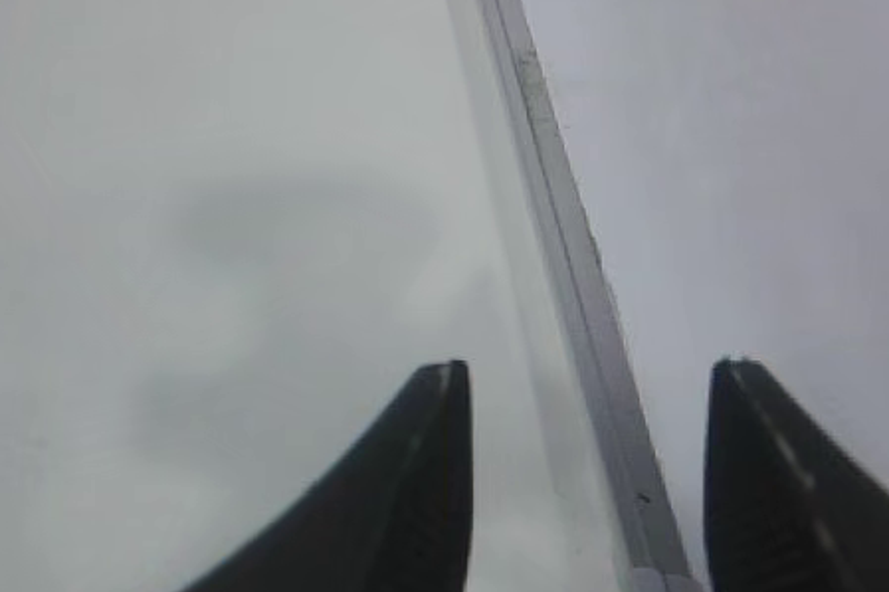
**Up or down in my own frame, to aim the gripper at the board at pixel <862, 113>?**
down

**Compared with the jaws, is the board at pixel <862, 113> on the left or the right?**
right

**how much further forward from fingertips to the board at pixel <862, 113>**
28.8 cm

